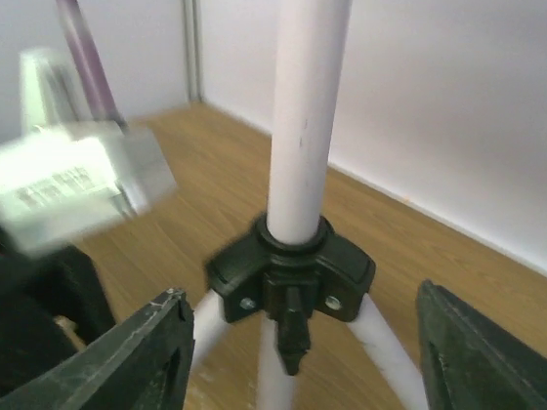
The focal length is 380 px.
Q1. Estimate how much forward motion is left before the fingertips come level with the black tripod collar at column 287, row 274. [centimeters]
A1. About 3.6 cm

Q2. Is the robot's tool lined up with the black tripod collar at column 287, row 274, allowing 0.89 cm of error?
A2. No

